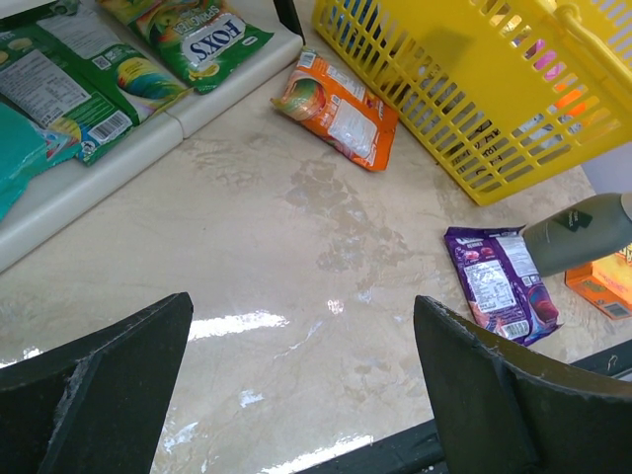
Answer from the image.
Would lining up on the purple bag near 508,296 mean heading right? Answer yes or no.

yes

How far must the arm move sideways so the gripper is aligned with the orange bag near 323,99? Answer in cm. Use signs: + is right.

+1.2

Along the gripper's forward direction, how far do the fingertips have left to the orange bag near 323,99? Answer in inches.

14.1

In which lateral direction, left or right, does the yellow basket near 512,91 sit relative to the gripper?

right

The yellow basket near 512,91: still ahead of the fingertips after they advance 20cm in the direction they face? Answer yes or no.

yes

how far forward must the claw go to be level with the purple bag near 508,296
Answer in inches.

7.1

